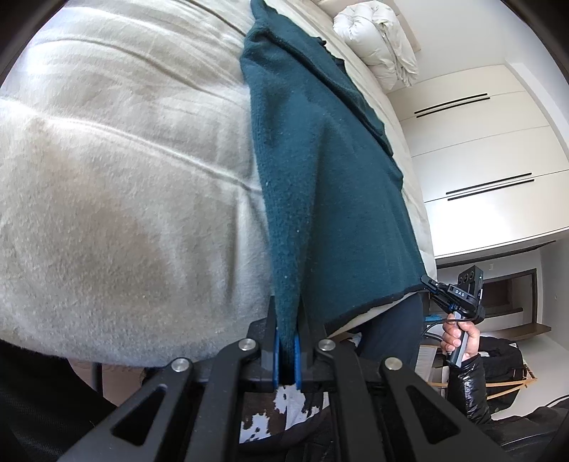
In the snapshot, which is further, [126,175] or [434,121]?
[434,121]

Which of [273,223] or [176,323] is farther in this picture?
[273,223]

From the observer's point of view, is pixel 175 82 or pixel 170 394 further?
pixel 175 82

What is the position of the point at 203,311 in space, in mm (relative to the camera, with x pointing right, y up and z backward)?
(-36, -29, -90)

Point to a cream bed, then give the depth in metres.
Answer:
[106,199], 0.062 metres

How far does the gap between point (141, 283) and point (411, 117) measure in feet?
8.591

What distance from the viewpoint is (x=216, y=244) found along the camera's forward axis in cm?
10.2

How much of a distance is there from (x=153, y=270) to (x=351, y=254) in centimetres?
15.5

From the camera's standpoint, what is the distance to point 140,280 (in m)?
0.070

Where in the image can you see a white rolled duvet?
[377, 39]

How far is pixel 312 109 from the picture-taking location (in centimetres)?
17.4

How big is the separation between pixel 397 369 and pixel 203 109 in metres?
0.160

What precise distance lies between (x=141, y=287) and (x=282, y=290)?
0.196 ft

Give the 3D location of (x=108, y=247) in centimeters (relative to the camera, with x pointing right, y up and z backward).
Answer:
(-6.4, 0.0, -6.2)

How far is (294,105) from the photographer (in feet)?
0.526

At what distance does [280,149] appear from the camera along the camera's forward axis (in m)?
0.130

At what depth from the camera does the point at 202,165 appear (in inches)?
4.01

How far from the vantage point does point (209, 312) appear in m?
0.092

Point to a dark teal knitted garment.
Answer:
[320, 171]

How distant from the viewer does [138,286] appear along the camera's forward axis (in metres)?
0.069
